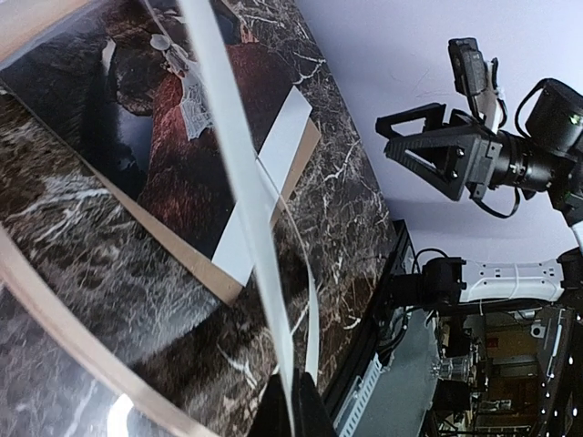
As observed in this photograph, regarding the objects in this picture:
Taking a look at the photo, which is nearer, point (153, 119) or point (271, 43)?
point (153, 119)

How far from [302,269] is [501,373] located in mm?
4999

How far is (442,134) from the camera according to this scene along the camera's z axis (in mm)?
234

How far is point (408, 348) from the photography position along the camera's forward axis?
630mm

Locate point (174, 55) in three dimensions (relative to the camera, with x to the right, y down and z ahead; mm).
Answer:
(-112, -169, 277)

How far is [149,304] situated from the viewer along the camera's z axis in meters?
0.226

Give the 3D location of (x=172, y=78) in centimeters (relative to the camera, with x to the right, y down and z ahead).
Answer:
(-10.9, -13.8, 27.2)

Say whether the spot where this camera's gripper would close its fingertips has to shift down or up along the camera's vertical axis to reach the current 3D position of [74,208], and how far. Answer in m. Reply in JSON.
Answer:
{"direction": "up", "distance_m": 0.062}

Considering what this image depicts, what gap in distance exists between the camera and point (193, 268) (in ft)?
0.854

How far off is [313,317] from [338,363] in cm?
9.4

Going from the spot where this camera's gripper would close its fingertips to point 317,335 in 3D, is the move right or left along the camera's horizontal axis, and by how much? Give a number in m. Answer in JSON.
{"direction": "right", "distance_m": 0.041}

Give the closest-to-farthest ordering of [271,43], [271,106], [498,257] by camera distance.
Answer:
1. [271,106]
2. [271,43]
3. [498,257]

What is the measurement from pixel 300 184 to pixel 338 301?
0.176 metres

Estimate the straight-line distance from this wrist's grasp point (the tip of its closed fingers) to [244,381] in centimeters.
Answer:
22.1

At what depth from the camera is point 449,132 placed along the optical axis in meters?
0.232

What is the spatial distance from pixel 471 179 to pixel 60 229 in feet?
1.075

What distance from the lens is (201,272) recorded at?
0.266 meters

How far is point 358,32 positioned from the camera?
548 mm

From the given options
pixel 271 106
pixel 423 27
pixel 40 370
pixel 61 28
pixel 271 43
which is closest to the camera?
pixel 40 370

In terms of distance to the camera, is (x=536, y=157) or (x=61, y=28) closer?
(x=61, y=28)

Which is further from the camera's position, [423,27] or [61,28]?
[423,27]

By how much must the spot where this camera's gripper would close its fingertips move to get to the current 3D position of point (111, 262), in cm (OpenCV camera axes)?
(-13.1, -2.2, 11.5)

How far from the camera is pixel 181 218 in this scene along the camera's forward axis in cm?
25.9

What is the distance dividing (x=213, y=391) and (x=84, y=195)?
0.201 metres

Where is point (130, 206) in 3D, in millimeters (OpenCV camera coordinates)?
(-119, -11, 225)

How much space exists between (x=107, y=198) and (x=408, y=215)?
0.662 meters

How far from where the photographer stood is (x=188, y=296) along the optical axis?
25.5cm
